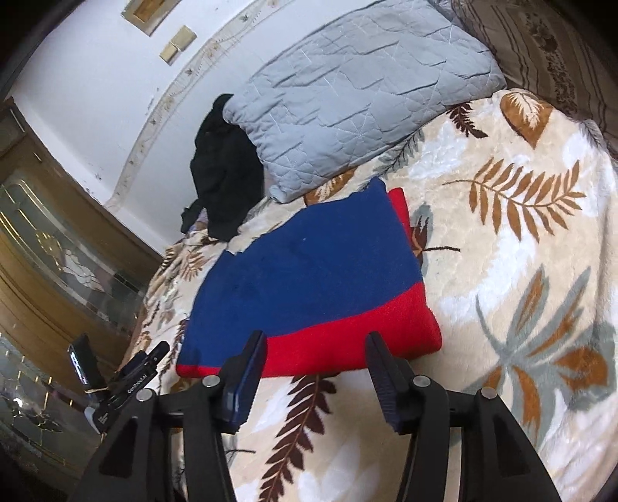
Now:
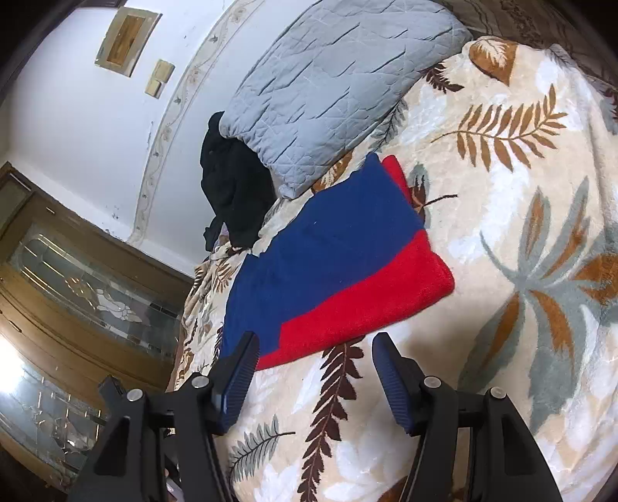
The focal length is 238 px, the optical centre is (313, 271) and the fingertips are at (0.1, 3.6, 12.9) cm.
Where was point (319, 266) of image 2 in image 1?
[301, 287]
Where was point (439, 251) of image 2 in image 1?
[432, 305]
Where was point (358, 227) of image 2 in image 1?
[350, 257]
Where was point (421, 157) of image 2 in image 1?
[429, 197]
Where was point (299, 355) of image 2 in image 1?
[267, 374]
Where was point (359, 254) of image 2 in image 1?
[347, 287]
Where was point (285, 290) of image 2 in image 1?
[261, 302]
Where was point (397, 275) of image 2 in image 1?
[385, 321]
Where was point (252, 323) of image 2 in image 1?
[219, 327]
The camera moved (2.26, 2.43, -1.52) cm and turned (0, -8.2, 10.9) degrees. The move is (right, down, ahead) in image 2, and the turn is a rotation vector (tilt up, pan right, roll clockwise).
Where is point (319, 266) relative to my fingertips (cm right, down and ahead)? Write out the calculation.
Match in image 1: (301, 287)
Lens distortion: small
With the camera's turn undone = (301, 287) rotated by (0, 8.2, -10.9) degrees = (338, 286)
Shift in y = 286 - 266 = 20 px
Pixels from centre = 286 - 271 = 15 px
Depth = (focal length × move down - pixels from centre × move ahead) / shift = (238 × 2.43 - 15 × (-1.52)) / 20 = (578.34 - (-22.8)) / 20 = 601.14 / 20 = 30.1 cm
Right of the camera = (x - centre x) × depth / focal length = (319 - 313) × 30.1 / 238 = 0.8 cm
Down from the camera = (y - centre y) × depth / focal length = (266 - 271) × 30.1 / 238 = -0.6 cm
Offset = (right, down, depth) - fingertips = (0.8, -0.6, 30.1) - (0.1, 3.6, 12.9) = (0.7, -4.2, 17.2) cm
If I closed now, would that point be between the fingertips? no
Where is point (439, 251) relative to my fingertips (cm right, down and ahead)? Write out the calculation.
Match in image 1: (432, 305)
Lens distortion: large, but it mostly cancels out here
With the camera's turn undone = (432, 305) rotated by (0, 8.2, -10.9) degrees = (483, 279)
Shift in x = 483 - 439 = 44 px
Pixels from centre = 483 - 313 = 170 px
Depth = (focal length × move right - pixels from centre × move ahead) / shift = (238 × 2.26 - 170 × (-1.52)) / 44 = (537.88 - (-258.4)) / 44 = 796.28 / 44 = 18.1 cm
Right of the camera ≈ 10.7 cm
Down from the camera ≈ -1.7 cm
Offset = (right, down, depth) - fingertips = (10.7, -1.7, 18.1) - (0.1, 3.6, 12.9) = (10.6, -5.3, 5.2) cm
If I closed now, would that point be between the fingertips? no
